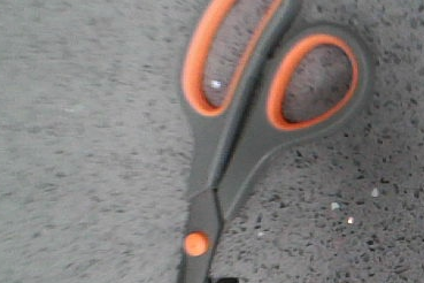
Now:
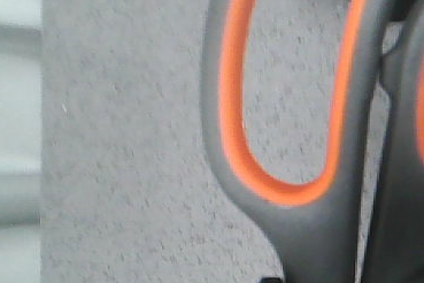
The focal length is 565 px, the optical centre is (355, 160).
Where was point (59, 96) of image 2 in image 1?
out of view
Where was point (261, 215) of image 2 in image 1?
moved
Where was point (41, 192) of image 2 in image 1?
out of view
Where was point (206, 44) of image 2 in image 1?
moved
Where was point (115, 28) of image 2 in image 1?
out of view
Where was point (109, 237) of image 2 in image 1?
out of view
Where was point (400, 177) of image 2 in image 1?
moved
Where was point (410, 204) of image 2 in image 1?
moved
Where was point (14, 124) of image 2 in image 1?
out of view
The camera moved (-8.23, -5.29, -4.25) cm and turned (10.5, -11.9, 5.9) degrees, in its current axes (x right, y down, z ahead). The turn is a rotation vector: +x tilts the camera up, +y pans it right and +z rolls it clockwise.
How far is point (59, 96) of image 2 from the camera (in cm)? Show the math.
Same point in image 1: out of view, so can't triangulate
Depth by eye ≈ 44.9 cm
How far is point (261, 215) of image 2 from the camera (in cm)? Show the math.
Same point in image 1: it moved, so can't triangulate
Depth by eye ≈ 10.9 cm
